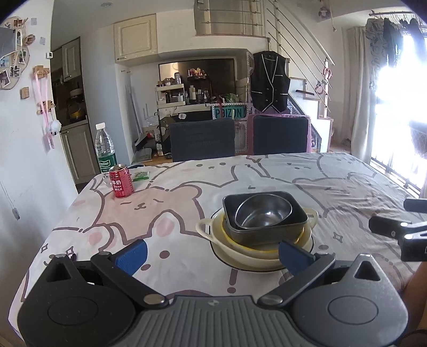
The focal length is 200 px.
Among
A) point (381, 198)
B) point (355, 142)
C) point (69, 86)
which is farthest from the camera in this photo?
point (355, 142)

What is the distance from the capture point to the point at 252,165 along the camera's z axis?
0.730 meters

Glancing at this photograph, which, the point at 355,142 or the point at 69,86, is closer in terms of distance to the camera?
the point at 69,86

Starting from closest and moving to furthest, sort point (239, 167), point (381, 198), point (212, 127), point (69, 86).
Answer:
point (381, 198) < point (239, 167) < point (212, 127) < point (69, 86)

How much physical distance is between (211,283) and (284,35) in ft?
8.293

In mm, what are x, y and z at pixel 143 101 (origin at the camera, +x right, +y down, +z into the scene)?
(-937, -1256, 2350)

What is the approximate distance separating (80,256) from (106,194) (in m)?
0.284

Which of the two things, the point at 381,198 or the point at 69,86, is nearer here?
the point at 381,198

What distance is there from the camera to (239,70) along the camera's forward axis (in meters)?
2.159

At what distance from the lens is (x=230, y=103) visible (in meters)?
2.043

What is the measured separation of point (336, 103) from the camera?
2502mm

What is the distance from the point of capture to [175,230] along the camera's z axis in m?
0.439

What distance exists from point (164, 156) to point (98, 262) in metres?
2.436

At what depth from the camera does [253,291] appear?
0.293 meters

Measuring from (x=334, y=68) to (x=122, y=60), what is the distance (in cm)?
296.4

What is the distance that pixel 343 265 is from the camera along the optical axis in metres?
0.080

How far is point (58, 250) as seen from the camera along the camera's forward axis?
1.209 feet

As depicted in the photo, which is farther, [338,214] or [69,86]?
[69,86]

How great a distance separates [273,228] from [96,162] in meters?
2.505

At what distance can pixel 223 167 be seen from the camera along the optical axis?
2.405 feet

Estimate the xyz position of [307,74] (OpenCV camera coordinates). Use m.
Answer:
(1.150, -1.466, 1.893)

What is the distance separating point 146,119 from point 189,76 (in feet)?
2.866

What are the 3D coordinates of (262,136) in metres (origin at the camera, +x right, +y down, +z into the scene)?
(0.326, -0.382, 1.234)
